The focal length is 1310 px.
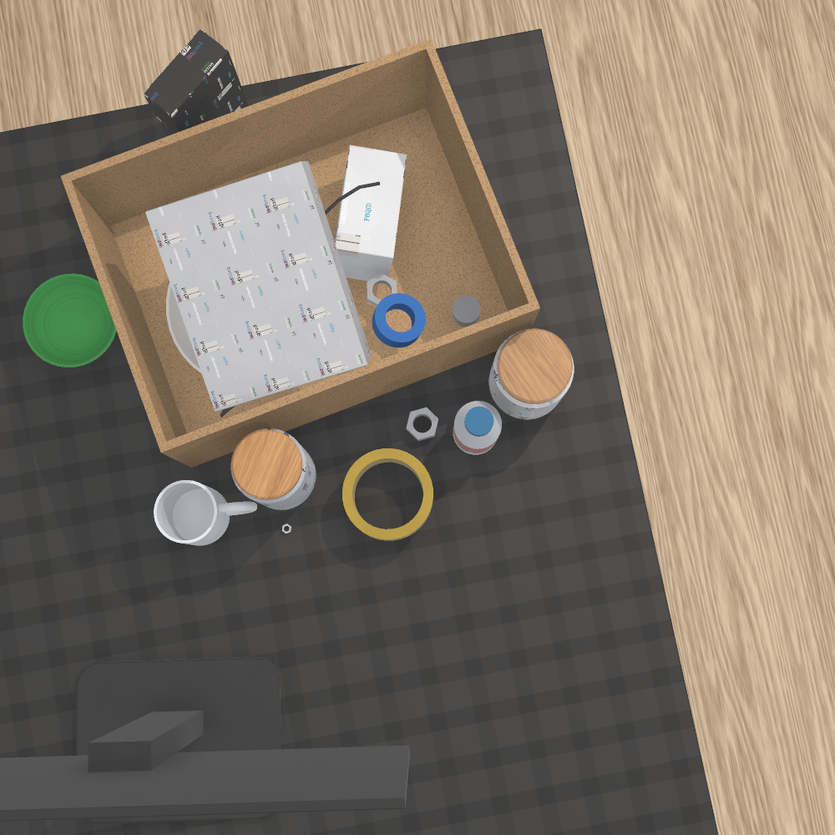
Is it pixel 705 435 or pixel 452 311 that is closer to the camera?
pixel 452 311

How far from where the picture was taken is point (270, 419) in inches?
52.60

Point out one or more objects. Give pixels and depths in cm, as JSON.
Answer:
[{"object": "box", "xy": [260, 285], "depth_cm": 127.7}, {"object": "nut", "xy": [427, 414], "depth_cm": 144.0}]

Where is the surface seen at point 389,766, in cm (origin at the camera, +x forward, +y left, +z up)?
(112.8, 2.4, -30.0)

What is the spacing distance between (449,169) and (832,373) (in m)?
1.153

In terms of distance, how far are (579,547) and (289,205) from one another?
1.614 feet

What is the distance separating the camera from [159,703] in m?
1.409

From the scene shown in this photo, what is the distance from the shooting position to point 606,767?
4.620 ft

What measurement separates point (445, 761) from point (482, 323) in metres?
0.479

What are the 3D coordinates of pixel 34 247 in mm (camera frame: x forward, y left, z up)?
(1483, 434, 193)

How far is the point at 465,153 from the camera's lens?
1337mm

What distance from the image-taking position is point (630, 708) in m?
1.416

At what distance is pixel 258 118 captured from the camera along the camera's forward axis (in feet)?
4.410

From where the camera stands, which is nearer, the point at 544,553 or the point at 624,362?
the point at 544,553

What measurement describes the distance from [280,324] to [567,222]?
0.387 m

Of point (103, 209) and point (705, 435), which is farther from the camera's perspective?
point (705, 435)

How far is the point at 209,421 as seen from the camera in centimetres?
145.4

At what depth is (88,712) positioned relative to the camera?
55.46 inches
